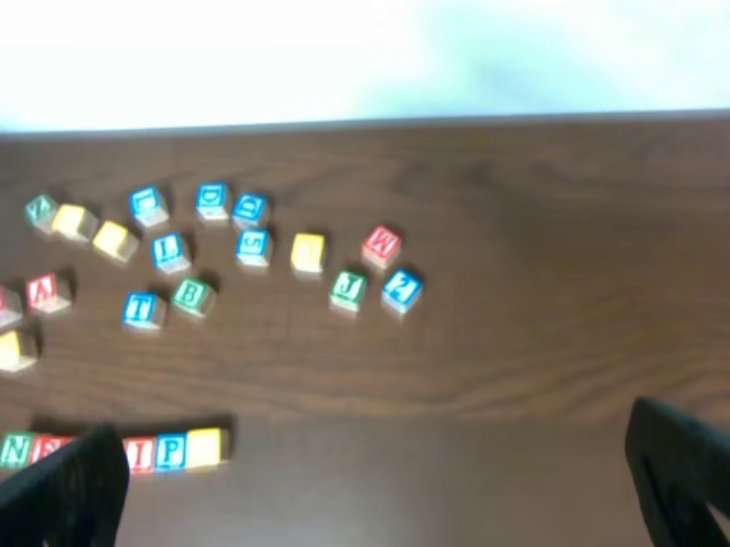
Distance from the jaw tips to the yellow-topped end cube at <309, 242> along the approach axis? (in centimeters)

about 41.3 centimeters

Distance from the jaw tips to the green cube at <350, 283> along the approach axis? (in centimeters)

about 37.8 centimeters

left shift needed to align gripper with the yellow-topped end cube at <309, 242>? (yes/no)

yes

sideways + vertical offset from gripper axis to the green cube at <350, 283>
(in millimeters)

left: 12 millimeters, down: 147 millimeters

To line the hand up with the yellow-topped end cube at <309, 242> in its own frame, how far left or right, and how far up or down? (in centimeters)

left: 5.6 centimeters, down: 11.7 centimeters

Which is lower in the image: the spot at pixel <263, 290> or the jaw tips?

the jaw tips

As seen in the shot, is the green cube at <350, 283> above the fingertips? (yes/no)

yes

